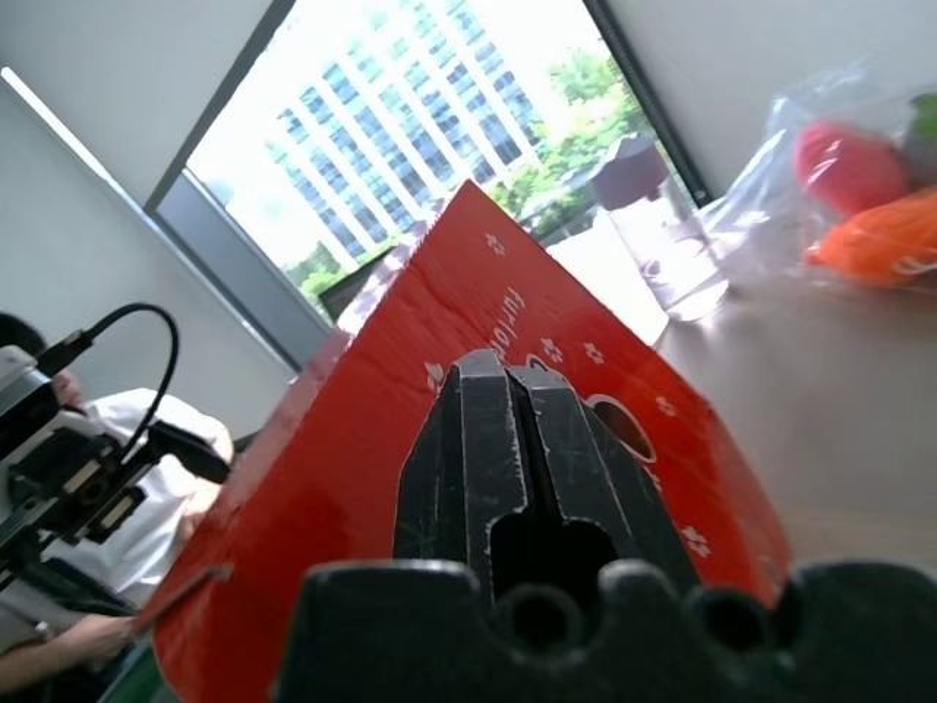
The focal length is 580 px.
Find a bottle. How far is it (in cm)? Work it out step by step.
Pixel: (639, 194)
Endpoints: (629, 248), (692, 211)
Apparent span = √((692 − 629)² + (248 − 211)²) = 73 px
True span ≈ 5.5 cm
Distance = focal length × true span / apparent span = 580 × 5.5 / 73 = 43.7 cm
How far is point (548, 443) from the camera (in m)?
0.072
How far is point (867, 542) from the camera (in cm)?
21.4
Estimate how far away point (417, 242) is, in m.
0.194
